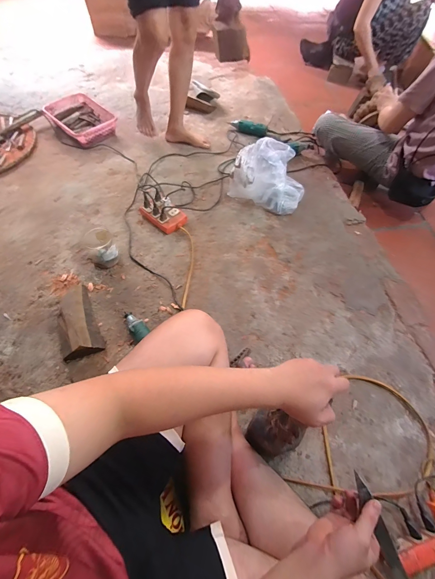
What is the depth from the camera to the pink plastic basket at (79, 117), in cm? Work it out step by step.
Opposite edges: (66, 96), (97, 144)
Physical size across the line of sight: about 27.1 cm
Apparent size = sqrt((97 - 66)^2 + (144 - 96)^2) = 57 px
Focal length: about 280 px
Depth = focal length * physical size / apparent size = 280 * 27.1 / 57 = 133.1 cm
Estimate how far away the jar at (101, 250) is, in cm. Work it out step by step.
Opposite edges: (101, 228), (101, 268)
Physical size across the line of sight: about 14.0 cm
Apparent size = 268 - 228 = 40 px
Depth = focal length * physical size / apparent size = 280 * 14.0 / 40 = 98.0 cm
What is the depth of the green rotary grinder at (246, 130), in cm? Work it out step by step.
Opposite edges: (230, 123), (267, 132)
Physical size across the line of sight: about 19.5 cm
Apparent size = sqrt((267 - 230)^2 + (132 - 123)^2) = 38 px
Depth = focal length * physical size / apparent size = 280 * 19.5 / 38 = 143.7 cm
